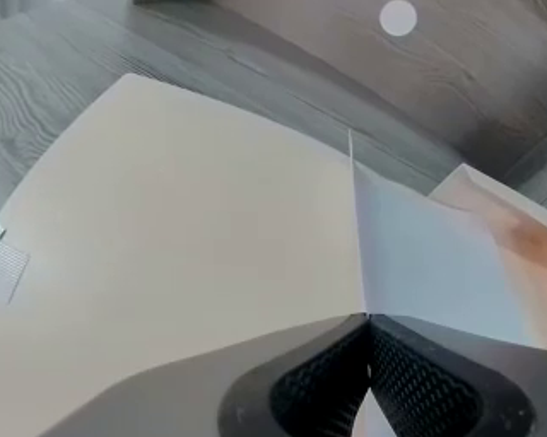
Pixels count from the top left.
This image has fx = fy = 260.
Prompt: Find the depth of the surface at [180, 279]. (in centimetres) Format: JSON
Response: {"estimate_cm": 13.4}

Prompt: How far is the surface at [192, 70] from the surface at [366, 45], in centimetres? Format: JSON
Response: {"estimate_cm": 23.7}

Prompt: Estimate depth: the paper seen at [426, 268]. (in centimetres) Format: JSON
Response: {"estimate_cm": 17.4}

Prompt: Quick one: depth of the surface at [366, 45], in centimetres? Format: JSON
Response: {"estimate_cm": 29.7}

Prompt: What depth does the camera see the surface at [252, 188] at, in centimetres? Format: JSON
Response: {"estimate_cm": 17.2}

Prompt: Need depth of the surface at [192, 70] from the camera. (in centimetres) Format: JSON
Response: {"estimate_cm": 23.5}

